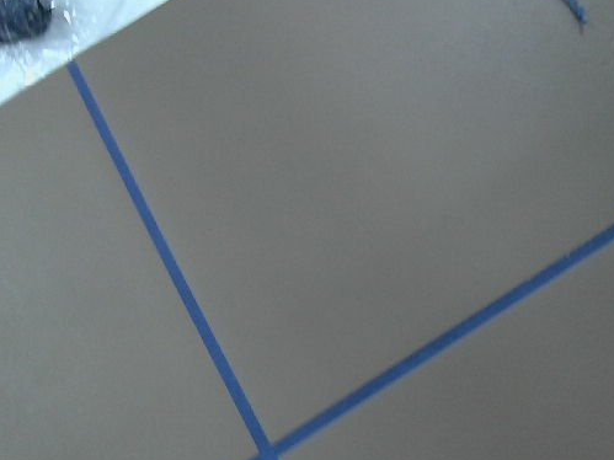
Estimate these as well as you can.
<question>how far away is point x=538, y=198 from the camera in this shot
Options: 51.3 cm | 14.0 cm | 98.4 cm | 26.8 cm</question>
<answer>51.3 cm</answer>
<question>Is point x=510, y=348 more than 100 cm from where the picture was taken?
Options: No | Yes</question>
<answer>No</answer>
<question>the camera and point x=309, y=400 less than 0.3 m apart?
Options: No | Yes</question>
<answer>No</answer>
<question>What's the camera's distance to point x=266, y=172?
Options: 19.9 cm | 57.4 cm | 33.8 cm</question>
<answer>57.4 cm</answer>
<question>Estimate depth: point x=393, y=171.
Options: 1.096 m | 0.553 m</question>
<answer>0.553 m</answer>
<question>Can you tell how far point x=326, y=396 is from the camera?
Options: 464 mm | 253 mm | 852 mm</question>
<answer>464 mm</answer>
